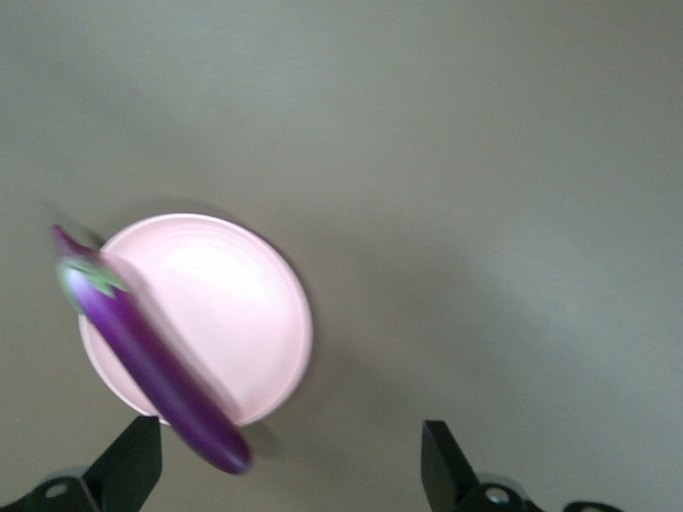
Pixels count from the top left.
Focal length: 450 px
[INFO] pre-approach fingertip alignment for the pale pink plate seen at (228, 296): left: 7.0 centimeters; up: 2.6 centimeters
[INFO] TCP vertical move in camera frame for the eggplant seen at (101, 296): up
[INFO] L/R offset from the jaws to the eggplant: left: 15.6 centimeters
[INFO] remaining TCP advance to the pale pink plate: 22.8 centimeters
